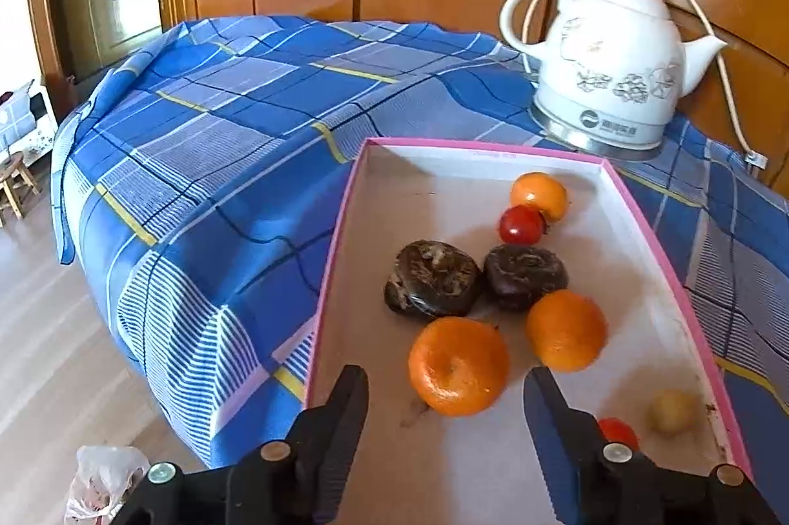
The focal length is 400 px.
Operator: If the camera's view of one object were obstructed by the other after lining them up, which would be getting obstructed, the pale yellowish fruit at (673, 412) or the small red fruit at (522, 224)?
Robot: the small red fruit
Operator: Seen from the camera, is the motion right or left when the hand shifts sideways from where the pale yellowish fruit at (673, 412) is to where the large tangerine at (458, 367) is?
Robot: left
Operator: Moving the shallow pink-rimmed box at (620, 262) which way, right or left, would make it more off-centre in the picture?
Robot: right
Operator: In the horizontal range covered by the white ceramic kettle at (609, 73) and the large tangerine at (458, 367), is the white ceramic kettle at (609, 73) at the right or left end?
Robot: right
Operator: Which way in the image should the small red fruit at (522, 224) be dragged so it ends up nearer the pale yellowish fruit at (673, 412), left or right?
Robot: right
